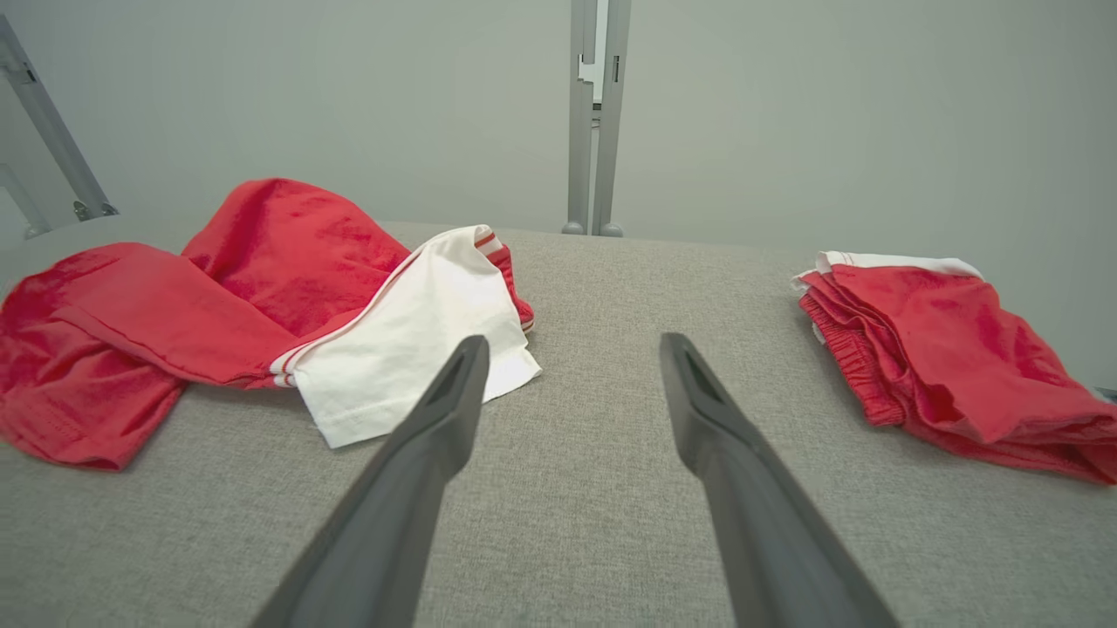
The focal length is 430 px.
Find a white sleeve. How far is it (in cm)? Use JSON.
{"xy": [410, 349], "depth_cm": 24.3}
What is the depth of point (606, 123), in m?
0.682
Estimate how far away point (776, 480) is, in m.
0.067
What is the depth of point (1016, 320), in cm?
27.9
